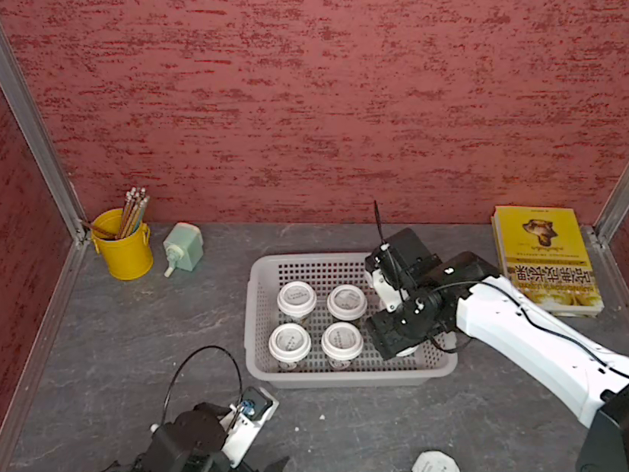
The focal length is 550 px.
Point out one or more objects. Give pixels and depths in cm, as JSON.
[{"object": "pencils bunch", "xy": [135, 204], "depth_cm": 104.2}, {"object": "yellow pencil cup", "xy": [128, 257], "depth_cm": 110.5}]
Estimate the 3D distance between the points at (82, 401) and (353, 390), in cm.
47.6
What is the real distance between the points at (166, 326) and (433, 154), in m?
0.634
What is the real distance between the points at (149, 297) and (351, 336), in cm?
43.0
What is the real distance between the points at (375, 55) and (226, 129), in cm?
31.4
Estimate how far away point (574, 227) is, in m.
1.197
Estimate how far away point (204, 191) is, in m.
1.192
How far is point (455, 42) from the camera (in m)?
0.936
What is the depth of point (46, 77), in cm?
98.8
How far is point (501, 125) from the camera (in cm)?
106.6
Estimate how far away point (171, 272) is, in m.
1.131
